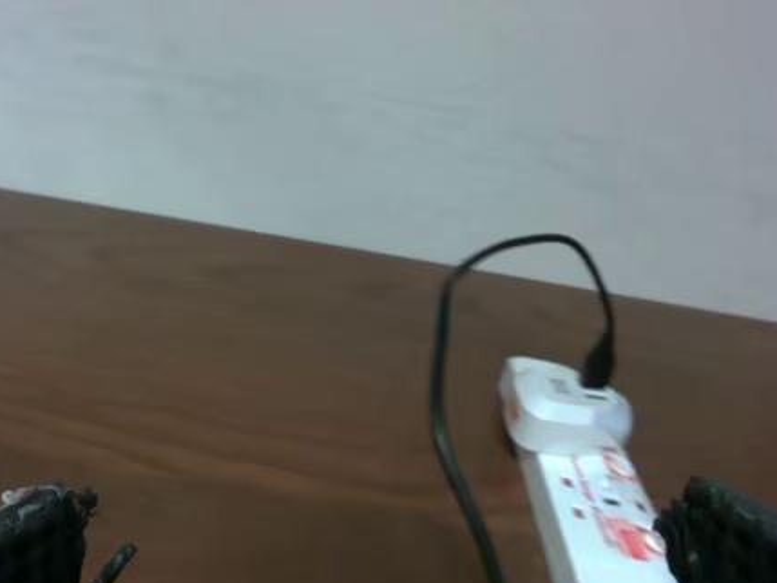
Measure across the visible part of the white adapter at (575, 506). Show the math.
True span: about 6.4 cm
Endpoints: (536, 517), (641, 489)
Span in pixels = sqrt((641 - 536)^2 + (517 - 489)^2) = 109 px
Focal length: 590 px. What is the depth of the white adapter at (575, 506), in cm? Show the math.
Depth = focal length * true span / span in pixels = 590 * 6.4 / 109 = 34.6 cm
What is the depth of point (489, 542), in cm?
31.2
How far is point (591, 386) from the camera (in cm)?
35.2
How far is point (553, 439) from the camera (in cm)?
34.2
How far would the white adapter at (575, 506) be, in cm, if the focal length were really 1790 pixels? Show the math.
Depth = focal length * true span / span in pixels = 1790 * 6.4 / 109 = 105.1 cm
